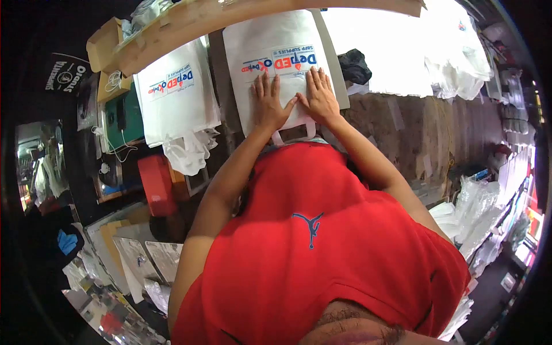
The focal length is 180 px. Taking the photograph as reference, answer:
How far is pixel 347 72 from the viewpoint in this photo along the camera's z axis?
54.0 cm

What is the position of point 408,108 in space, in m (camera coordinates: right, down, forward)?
(1.236, -0.568, 1.254)

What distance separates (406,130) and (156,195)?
2.08 m

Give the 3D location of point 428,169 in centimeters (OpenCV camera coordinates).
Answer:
(156.0, 0.7, 133.8)

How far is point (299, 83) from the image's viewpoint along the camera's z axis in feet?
1.56

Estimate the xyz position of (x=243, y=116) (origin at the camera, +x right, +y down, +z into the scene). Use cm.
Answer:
(-9.9, -15.6, 50.9)

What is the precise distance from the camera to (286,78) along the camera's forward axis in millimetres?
474

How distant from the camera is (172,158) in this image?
0.61 m

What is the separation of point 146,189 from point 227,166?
923 mm

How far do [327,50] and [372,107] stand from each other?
3.494ft

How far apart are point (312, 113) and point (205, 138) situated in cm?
44.0

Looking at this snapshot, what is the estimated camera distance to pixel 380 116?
1.30 metres

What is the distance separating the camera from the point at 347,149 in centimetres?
43.4

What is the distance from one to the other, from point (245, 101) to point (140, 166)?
3.007 feet

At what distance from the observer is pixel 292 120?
52.5 centimetres

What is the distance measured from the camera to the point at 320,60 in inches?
17.80

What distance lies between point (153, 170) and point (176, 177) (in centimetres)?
16.0

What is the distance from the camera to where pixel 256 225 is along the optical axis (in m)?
0.23
